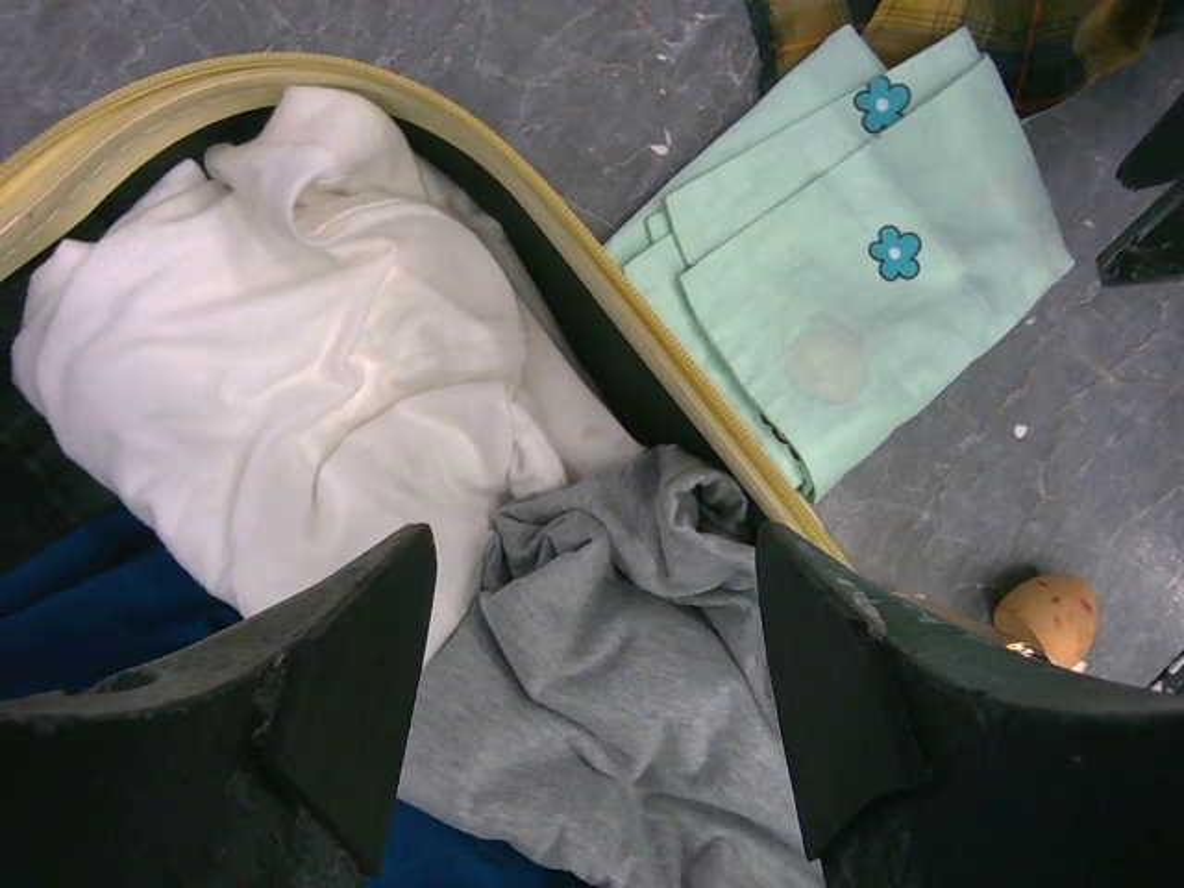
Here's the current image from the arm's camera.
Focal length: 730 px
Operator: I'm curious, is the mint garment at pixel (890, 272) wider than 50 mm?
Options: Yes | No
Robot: Yes
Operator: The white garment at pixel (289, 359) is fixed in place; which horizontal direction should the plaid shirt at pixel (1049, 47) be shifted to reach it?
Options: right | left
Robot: left
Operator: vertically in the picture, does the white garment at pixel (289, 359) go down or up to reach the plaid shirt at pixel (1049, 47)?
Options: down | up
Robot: up
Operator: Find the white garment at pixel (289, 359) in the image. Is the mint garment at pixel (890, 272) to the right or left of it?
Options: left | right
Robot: right
